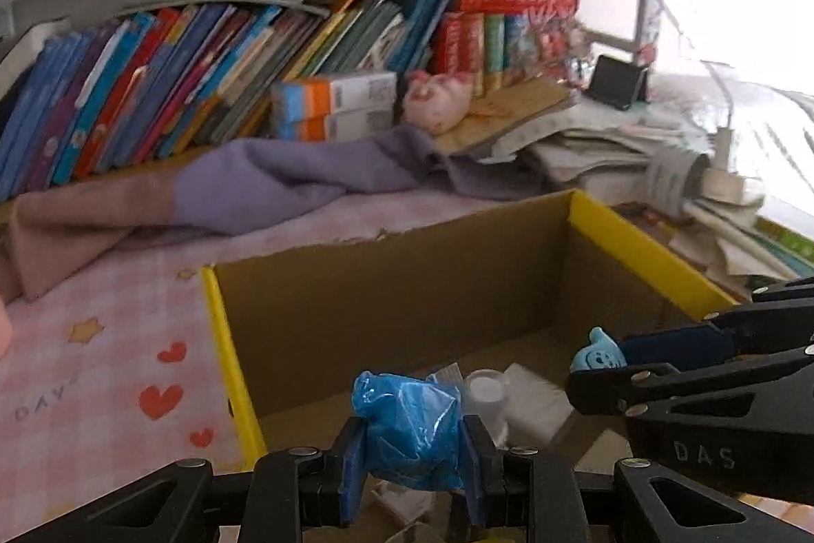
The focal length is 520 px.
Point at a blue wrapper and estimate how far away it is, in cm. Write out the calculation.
Position in the image: (414, 418)
Opposite edges: (406, 377), (408, 487)
Size in the image = √((408 − 406)² + (487 − 377)²) = 110 px
Actual size ≈ 3.0 cm
Distance from the camera = focal length × actual size ÷ size in the image = 520 × 3.0 ÷ 110 = 14.2 cm
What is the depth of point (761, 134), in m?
0.97
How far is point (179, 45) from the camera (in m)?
0.51
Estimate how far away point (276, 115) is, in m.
0.57
